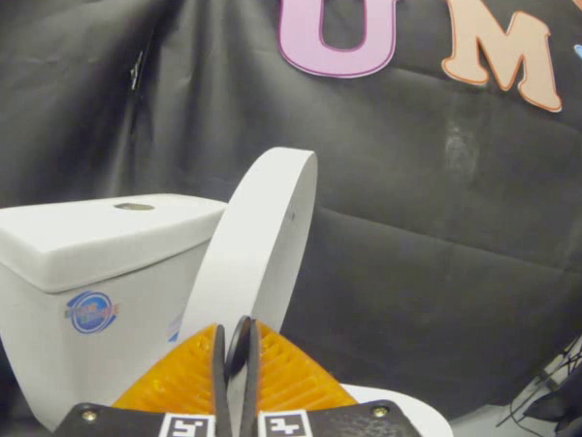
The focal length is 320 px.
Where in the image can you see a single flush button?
(134, 207)

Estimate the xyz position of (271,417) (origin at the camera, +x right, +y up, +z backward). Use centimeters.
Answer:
(-0.3, -6.1, -7.0)

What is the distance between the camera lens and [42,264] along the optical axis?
0.474 feet

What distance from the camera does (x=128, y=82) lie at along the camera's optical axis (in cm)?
59.3

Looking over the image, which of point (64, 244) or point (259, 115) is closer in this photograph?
point (64, 244)

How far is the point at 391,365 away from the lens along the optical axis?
0.711 metres

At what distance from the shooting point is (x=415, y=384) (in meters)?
0.700

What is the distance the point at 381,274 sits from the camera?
698mm

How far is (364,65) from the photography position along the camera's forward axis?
26.22 inches

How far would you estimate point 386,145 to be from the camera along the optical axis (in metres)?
0.678

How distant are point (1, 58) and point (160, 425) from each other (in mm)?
591

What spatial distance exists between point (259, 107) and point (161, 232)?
0.577m

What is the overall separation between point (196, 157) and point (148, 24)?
412 mm

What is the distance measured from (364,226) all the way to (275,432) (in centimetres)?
66.0

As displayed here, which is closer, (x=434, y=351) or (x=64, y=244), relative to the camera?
(x=64, y=244)

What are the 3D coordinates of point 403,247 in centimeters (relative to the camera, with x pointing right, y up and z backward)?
(25.3, -7.4, -68.3)

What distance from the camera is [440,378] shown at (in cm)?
68.2

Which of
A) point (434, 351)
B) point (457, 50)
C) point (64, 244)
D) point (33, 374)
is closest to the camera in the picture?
point (64, 244)
